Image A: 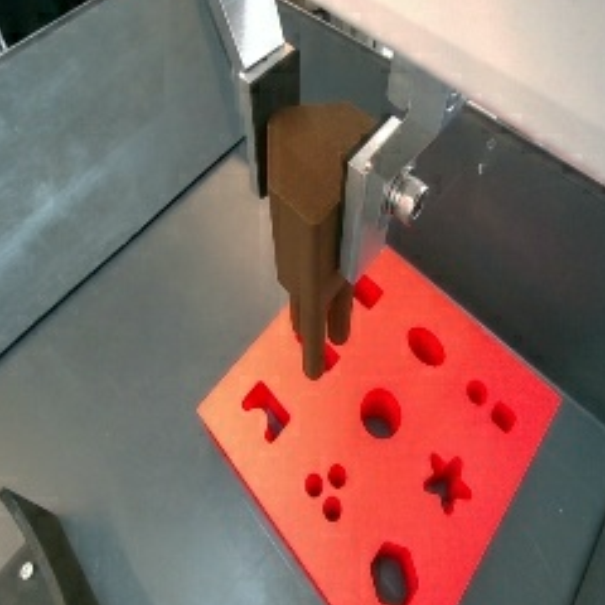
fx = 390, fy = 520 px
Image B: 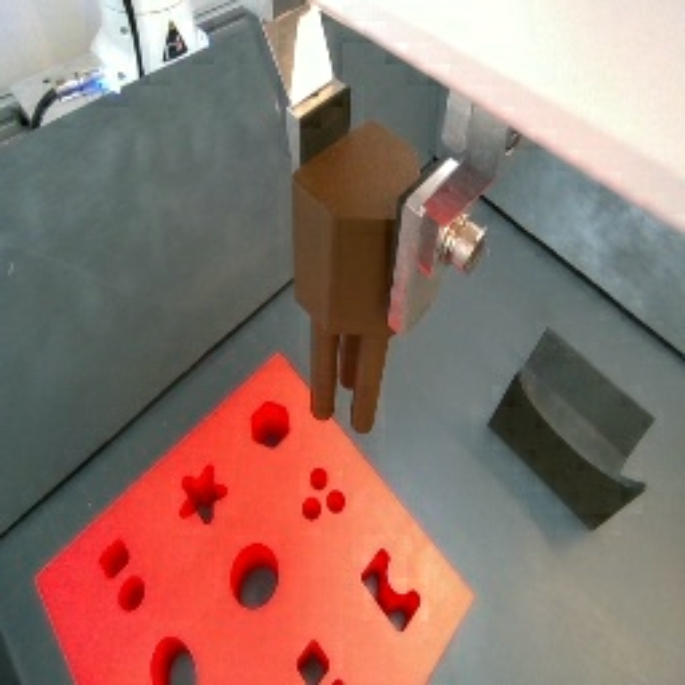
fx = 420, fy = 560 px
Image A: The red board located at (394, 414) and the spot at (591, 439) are 19 cm apart.
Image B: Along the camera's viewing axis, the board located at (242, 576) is 33 cm out.
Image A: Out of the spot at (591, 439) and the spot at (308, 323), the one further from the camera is the spot at (591, 439).
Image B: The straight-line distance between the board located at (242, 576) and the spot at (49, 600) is 13 cm.
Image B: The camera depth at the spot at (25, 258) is 35 cm.
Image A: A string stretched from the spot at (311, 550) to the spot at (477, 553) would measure 12 cm.
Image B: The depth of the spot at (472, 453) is 42 cm.
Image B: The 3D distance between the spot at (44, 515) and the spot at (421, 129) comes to 56 cm.
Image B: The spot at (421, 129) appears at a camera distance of 60 cm.
